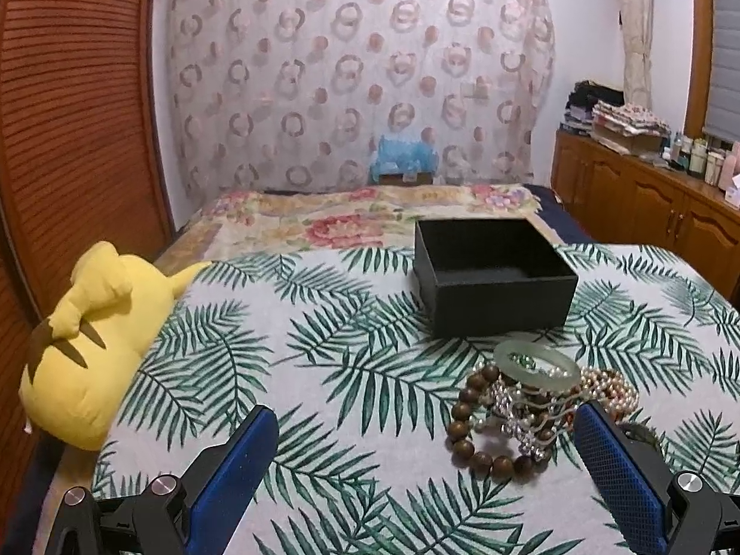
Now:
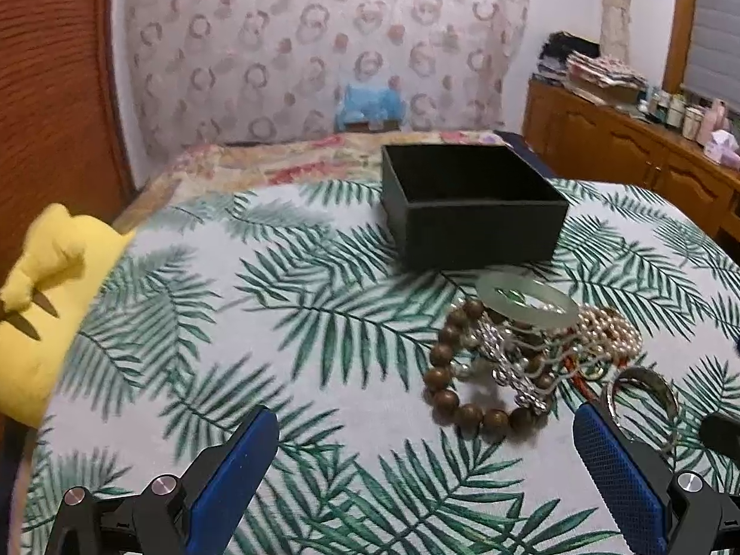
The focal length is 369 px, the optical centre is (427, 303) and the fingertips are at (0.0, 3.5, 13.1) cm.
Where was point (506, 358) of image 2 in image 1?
[515, 415]
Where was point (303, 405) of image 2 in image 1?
[346, 448]
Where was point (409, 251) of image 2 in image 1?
[438, 321]
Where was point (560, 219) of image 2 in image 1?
[570, 291]
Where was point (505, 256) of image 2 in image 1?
[521, 324]
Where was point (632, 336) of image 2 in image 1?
[629, 394]
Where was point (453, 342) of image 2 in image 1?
[471, 401]
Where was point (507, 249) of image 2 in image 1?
[523, 319]
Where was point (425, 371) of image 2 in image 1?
[448, 424]
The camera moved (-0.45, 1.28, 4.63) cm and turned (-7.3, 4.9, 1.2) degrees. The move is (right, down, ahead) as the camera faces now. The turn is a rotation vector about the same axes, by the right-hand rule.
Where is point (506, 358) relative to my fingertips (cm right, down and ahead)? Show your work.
In image 1: (515, 415)
Lens distortion: too large to triangulate
Depth by eye ≈ 18.2 cm
Right of the camera = (x - centre x) * depth / focal length = (506 - 427) * 18.2 / 369 = 3.9 cm
Down from the camera = (y - centre y) * depth / focal length = (358 - 303) * 18.2 / 369 = 2.7 cm
From the fingertips = (right, down, depth) - fingertips = (3.9, 2.7, 18.2) - (0.0, 3.5, 13.1) = (3.9, -0.8, 5.1) cm
Between the fingers? no
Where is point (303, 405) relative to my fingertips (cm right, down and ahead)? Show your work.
In image 1: (346, 448)
Lens distortion: too large to triangulate
Depth by eye ≈ 18.5 cm
Right of the camera ≈ -6.7 cm
Down from the camera ≈ 5.5 cm
From the fingertips = (right, down, depth) - fingertips = (-6.7, 5.5, 18.5) - (0.0, 3.5, 13.1) = (-6.7, 2.0, 5.4) cm
Between the fingers? no
